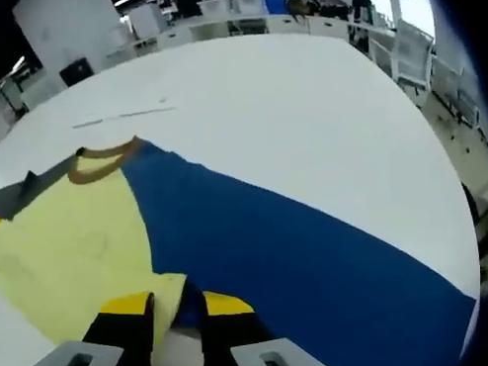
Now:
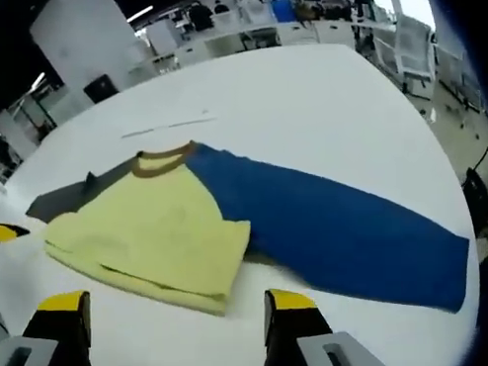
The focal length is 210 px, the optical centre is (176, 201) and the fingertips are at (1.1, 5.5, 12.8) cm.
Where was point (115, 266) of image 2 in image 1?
[32, 295]
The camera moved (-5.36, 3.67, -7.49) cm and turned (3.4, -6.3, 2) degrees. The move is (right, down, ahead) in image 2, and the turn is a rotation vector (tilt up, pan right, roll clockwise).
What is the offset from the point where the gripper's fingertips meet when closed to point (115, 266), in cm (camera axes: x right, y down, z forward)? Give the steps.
In image 1: (32, 295)
Lens distortion: too large to triangulate
Depth by eye ≈ 24.8 cm
Right of the camera ≈ -7.8 cm
Down from the camera ≈ 8.2 cm
From the fingertips = (right, down, depth) − fingertips = (-7.8, 8.2, 24.8) − (1.1, 5.5, 12.8) = (-8.9, 2.7, 12.0) cm
Between the fingers? no
